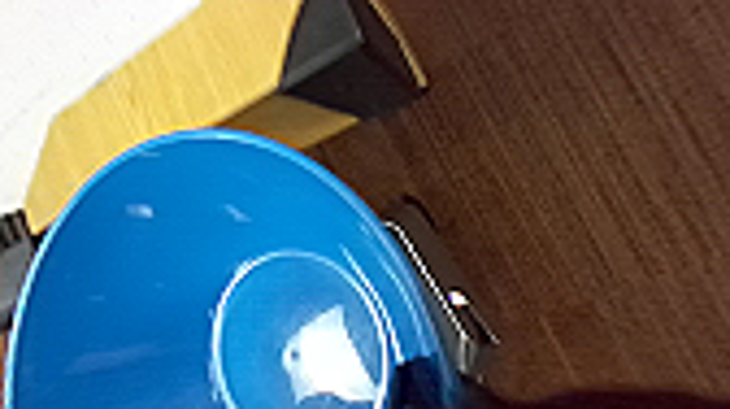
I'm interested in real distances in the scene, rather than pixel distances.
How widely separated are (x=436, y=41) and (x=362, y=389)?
2.863ft

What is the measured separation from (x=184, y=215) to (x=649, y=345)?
973mm

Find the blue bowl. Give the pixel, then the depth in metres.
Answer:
(223,280), 0.189 metres

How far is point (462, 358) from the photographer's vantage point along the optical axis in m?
0.67

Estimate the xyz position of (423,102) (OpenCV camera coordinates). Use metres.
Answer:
(0.140, -0.241, 0.925)

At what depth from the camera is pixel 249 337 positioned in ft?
0.62

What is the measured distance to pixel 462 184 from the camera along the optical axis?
35.49 inches

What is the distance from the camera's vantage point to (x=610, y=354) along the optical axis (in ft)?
2.75

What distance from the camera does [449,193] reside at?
0.91 metres

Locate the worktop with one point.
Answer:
(158, 102)

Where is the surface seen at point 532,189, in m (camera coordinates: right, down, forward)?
(0.365, -0.033, 0.852)

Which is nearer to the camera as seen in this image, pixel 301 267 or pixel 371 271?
pixel 371 271

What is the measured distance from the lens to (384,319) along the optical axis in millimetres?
158

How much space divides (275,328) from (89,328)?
77 millimetres

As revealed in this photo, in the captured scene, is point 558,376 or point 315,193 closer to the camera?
point 315,193

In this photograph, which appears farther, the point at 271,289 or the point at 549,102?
the point at 549,102

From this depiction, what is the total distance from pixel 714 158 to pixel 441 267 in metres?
0.56

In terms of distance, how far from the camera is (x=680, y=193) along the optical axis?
30.22 inches

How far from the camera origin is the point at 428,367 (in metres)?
0.11
